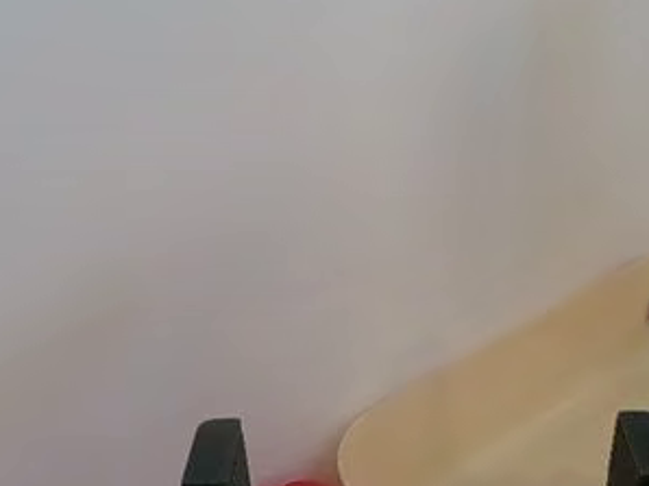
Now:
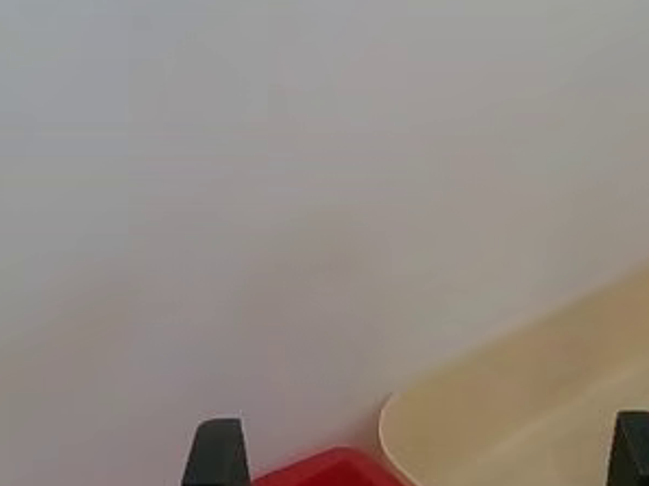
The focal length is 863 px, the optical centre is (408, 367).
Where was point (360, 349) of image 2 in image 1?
[315, 381]
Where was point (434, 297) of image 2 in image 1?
[389, 324]
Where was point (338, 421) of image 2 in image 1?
[297, 454]
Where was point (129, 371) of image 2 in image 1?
[73, 419]
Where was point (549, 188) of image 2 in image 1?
[503, 208]
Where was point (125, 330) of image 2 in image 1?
[66, 377]
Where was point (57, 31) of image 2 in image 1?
out of view
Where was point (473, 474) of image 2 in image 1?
out of view
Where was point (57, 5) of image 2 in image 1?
out of view
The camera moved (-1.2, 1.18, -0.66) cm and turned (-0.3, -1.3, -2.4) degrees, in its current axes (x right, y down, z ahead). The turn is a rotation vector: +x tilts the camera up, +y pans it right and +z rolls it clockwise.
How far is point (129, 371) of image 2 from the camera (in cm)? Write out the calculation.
In image 1: (73, 419)
Lens distortion: small
With the camera's turn undone = (73, 419) rotated by (0.3, 1.3, 2.4) degrees = (94, 401)
Shift in x = 94 - 129 = -35 px
Pixels from centre = 94 - 408 = -314 px
Depth = (focal length * move right - pixels from centre * move ahead) / shift = (863 * (-1.2) - (-314) * (-0.66)) / (-35) = (-1035.6 - 207.24) / (-35) = -1242.84 / (-35) = 35.5 cm
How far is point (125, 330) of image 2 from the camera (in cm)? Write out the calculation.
In image 1: (66, 377)
Lens distortion: small
With the camera's turn undone = (66, 377) rotated by (0.3, 1.3, 2.4) degrees = (88, 359)
Shift in x = 88 - 125 = -37 px
Pixels from centre = 88 - 408 = -320 px
Depth = (focal length * move right - pixels from centre * move ahead) / shift = (863 * (-1.2) - (-320) * (-0.66)) / (-37) = (-1035.6 - 211.2) / (-37) = -1246.8 / (-37) = 33.7 cm
